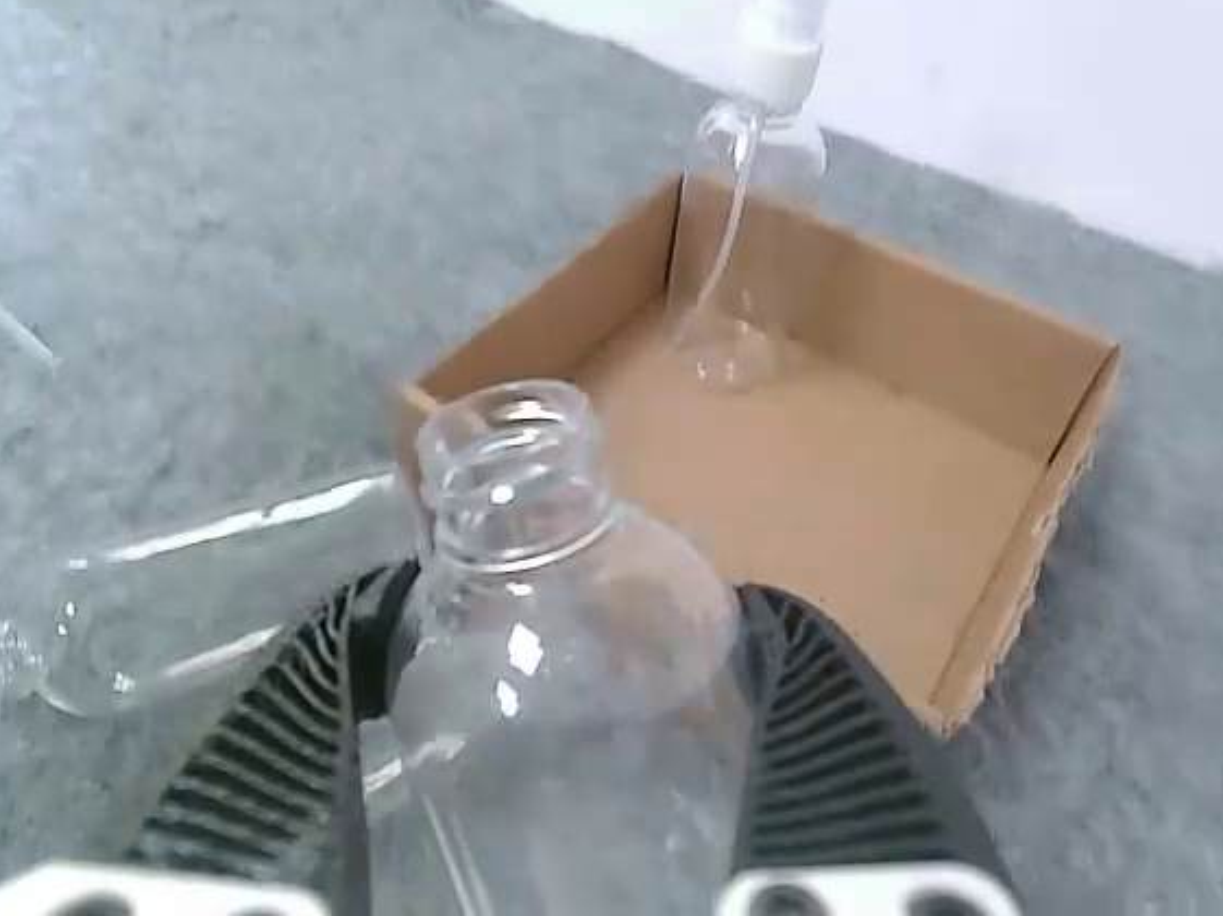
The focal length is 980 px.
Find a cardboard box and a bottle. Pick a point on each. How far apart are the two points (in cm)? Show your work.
Cardboard box: at (888, 485), depth ≈ 32.0 cm
Bottle: at (757, 142), depth ≈ 28.2 cm
Difference across the image ≈ 11.3 cm
Depth difference = 32.0 - 28.2 = 3.8 cm
Total distance = √(difference across the image² + depth difference²) = √(11.3² + 3.8²) = 11.9 cm
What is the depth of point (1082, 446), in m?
0.274
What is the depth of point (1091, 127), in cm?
42.1
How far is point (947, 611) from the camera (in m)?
0.286
